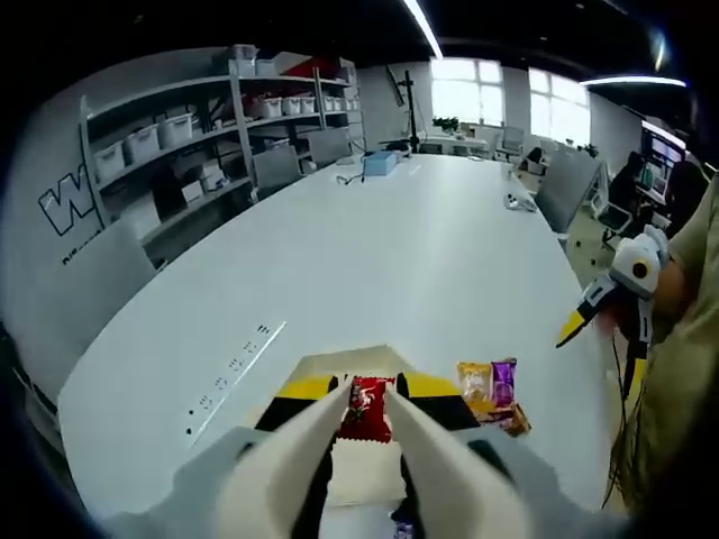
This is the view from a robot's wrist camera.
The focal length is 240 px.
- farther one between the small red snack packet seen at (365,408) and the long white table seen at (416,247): The long white table
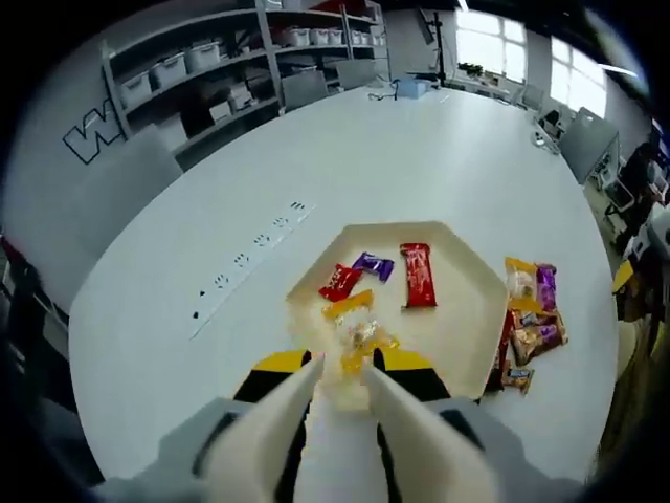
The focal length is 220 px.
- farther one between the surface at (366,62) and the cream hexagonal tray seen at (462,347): The surface at (366,62)
